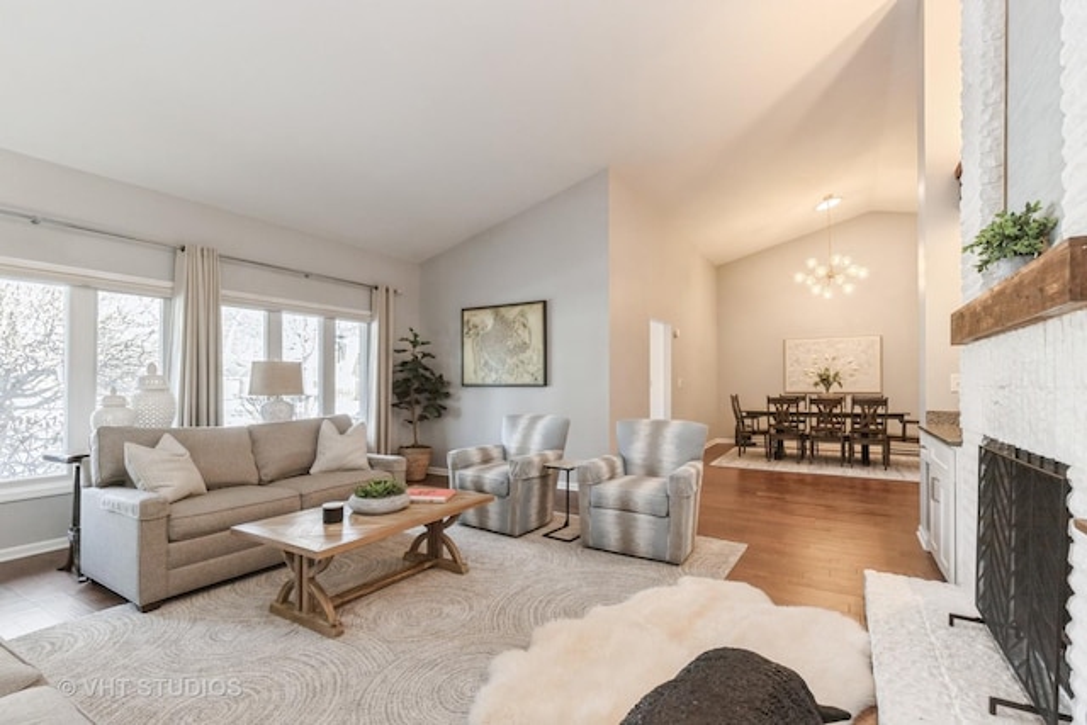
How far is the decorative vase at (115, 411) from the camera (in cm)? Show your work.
Endpoints: (90, 417), (135, 417)
Real size: about 30.4 cm
Size in the image = 135 - 90 = 45 px
Focal length: about 530 px
Depth = focal length * real size / size in the image = 530 * 30.4 / 45 = 358.0 cm
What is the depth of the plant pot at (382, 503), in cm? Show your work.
Endpoints: (346, 504), (411, 502)
Real size: about 35.2 cm
Size in the image = sqrt((411 - 346)^2 + (504 - 502)^2) = 65 px
Depth = focal length * real size / size in the image = 530 * 35.2 / 65 = 287.0 cm
